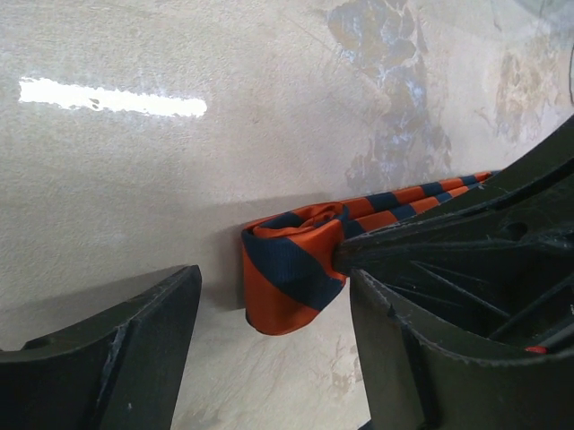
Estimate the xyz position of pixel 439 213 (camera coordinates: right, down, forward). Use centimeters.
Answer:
(6.6, -0.2, 15.6)

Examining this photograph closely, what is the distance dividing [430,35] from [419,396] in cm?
24.8

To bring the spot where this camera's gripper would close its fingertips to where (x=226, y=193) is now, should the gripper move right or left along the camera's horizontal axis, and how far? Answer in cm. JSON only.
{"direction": "left", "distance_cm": 2.2}

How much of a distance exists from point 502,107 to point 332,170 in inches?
9.53

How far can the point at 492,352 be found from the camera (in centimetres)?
6.4

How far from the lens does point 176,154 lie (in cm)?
14.0

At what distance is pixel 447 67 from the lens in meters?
0.263

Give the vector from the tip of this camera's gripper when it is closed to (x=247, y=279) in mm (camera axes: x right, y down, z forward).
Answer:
(-12, 3, 8)

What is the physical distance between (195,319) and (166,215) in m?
0.050

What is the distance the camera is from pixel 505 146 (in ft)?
1.161

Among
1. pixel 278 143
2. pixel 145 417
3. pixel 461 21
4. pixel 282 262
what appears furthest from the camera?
pixel 461 21

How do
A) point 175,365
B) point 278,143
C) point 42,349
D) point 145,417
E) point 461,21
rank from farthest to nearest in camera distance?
point 461,21
point 278,143
point 175,365
point 145,417
point 42,349

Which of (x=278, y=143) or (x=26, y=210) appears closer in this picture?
(x=26, y=210)

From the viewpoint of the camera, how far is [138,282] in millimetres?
137

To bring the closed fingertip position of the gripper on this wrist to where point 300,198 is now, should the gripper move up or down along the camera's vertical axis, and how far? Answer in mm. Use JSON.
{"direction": "up", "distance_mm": 35}

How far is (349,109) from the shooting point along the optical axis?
200 mm

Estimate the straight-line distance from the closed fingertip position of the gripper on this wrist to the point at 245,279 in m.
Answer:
0.016

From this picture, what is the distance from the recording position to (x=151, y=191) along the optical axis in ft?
0.445

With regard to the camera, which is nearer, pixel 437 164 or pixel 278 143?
pixel 278 143

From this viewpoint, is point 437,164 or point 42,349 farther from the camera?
point 437,164

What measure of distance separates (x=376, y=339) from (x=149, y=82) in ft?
0.392

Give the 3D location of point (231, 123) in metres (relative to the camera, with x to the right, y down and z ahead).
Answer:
(-0.027, -0.042, 0.154)

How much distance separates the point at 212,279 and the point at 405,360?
10.2 centimetres

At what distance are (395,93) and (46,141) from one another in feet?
0.638

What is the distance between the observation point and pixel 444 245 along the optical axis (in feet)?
0.478

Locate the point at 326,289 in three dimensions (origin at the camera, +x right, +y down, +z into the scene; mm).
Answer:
(17, 36, 175)

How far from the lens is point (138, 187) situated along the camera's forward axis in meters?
0.132
